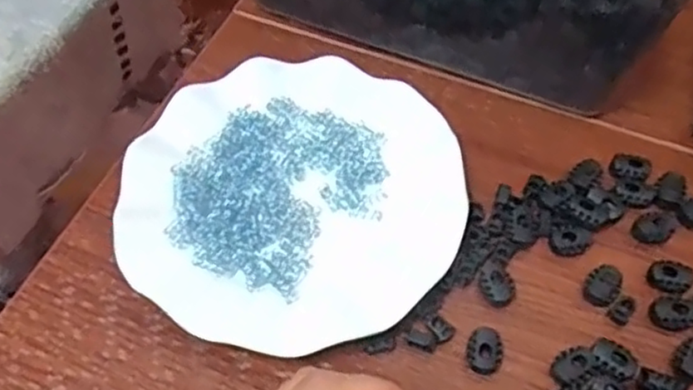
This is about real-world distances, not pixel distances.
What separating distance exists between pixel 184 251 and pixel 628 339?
9.24 inches

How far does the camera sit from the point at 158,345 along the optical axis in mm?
341

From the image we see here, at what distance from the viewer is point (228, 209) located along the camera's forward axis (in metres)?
0.365

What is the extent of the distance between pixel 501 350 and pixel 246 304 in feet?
0.430

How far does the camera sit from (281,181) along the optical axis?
380 millimetres

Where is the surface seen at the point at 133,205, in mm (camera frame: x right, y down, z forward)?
(-114, 6, 354)

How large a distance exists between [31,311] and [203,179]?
114 millimetres

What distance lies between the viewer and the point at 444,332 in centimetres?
33.8

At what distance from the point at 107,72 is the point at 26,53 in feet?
0.302

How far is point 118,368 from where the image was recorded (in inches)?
13.17

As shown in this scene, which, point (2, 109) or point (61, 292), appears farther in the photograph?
point (2, 109)

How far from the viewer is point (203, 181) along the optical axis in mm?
372

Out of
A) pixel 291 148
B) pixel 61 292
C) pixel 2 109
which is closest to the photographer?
pixel 61 292

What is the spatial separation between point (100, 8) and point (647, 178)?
42.1 centimetres

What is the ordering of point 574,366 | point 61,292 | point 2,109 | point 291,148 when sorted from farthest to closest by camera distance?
point 2,109 → point 291,148 → point 61,292 → point 574,366

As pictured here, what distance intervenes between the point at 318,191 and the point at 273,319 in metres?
0.084

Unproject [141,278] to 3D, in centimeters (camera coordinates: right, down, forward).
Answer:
(-10.3, 4.2, 33.3)

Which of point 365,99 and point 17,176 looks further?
point 17,176

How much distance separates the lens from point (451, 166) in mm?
372

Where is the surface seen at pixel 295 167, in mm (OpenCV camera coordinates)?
(-30, -16, 389)

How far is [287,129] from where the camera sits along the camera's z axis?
1.312 ft

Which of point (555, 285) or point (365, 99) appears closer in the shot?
point (555, 285)

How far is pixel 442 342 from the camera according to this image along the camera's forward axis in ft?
1.108
